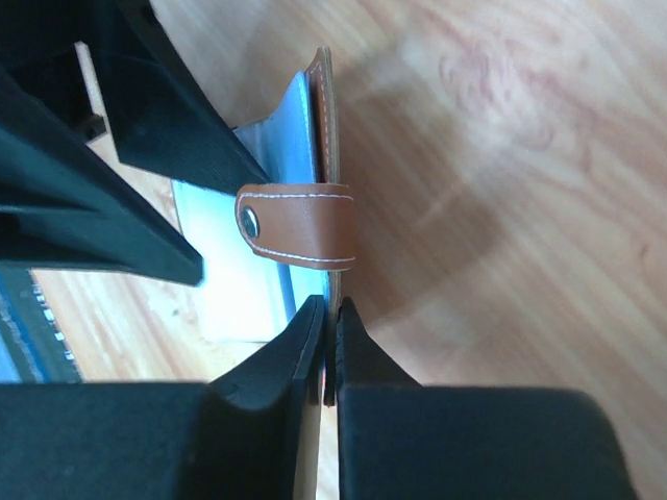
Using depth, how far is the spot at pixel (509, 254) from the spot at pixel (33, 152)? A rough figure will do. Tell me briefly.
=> distance from the spot at pixel (509, 254) to the spot at pixel (33, 152) is roughly 15 centimeters
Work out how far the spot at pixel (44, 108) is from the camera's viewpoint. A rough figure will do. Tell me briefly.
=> From the viewpoint of this photo, the spot at pixel (44, 108) is 13 centimeters away.
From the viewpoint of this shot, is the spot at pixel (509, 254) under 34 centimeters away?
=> Yep
